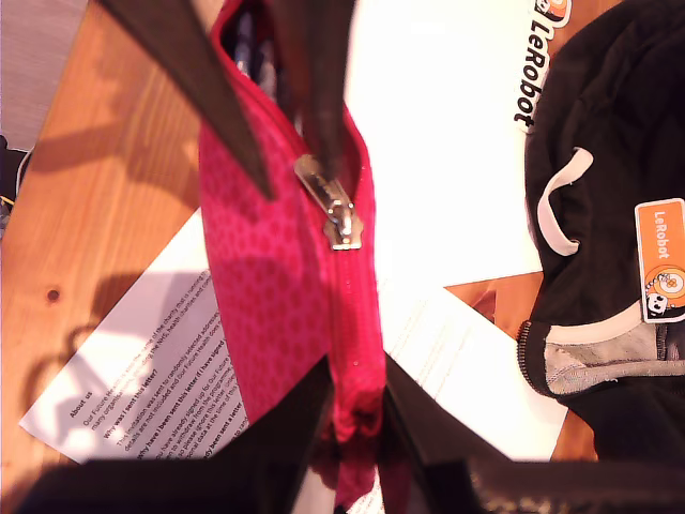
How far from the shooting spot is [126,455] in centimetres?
26.5

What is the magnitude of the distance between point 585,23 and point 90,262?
1.562 feet

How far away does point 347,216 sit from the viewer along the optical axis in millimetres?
122

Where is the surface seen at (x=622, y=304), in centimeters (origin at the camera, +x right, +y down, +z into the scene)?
(21.7, 3.6, 38.8)

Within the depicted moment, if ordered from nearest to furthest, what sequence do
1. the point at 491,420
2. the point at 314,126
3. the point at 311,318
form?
the point at 314,126
the point at 311,318
the point at 491,420

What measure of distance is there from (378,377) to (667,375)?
1.127 feet

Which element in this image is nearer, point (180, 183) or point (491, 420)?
point (180, 183)

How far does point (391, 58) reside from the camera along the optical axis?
0.383 meters

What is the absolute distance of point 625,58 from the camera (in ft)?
1.345

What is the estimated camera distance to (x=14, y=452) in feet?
0.817

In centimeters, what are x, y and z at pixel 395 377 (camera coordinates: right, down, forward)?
(1.0, 2.6, 10.9)

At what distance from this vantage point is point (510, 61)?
1.386ft

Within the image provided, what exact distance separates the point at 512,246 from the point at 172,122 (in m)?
0.262

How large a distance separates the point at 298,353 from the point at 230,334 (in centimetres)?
4.5

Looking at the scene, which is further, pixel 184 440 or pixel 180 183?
pixel 180 183

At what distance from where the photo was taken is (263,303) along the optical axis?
16.0cm

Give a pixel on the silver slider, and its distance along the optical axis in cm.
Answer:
(340, 220), 12.2 cm

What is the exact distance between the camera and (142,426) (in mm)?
270
